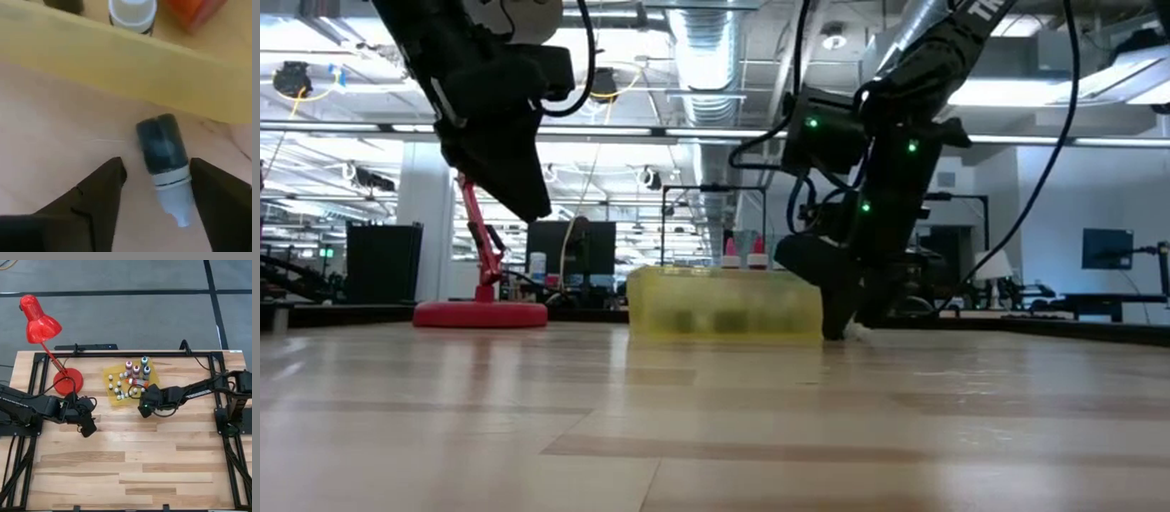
Your fingertips get to the pale cap at [174, 189] if you move the hand 0.006 m to the right, 0.001 m down and 0.017 m back.
